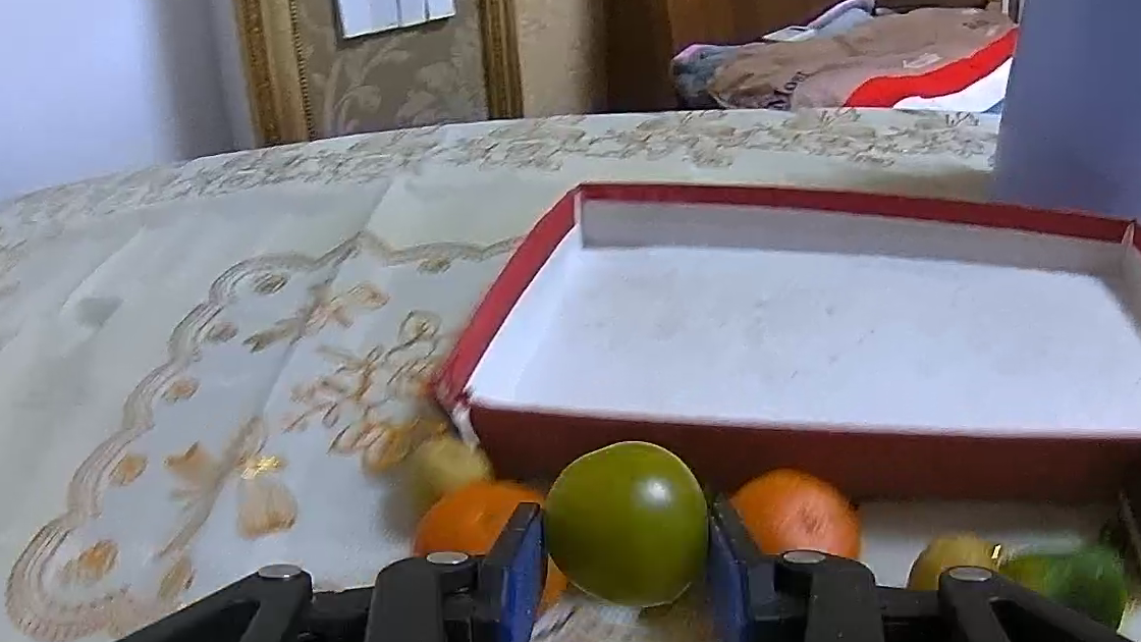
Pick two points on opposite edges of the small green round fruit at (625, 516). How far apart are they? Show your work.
Actual size ≈ 3.2 cm
Opposite edges: (625, 442), (625, 605)
Size in pixels = 605 - 442 = 163 px
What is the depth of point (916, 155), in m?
0.54
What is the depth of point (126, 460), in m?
0.26
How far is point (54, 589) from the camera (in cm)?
20.2
